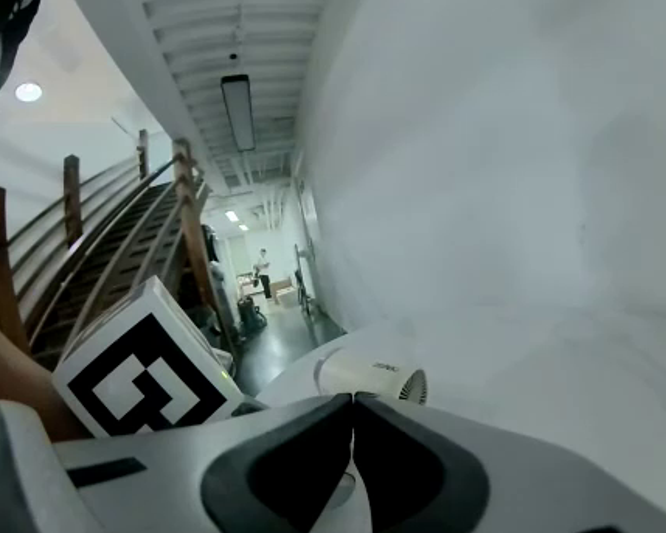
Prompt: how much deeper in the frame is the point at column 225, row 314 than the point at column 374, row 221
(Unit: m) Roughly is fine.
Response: Roughly 1.6m.

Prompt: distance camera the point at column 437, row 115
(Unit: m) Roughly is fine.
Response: Roughly 0.6m.

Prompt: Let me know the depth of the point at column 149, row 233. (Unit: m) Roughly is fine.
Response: Roughly 2.3m.

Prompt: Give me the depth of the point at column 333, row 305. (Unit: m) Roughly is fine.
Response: Roughly 3.1m.

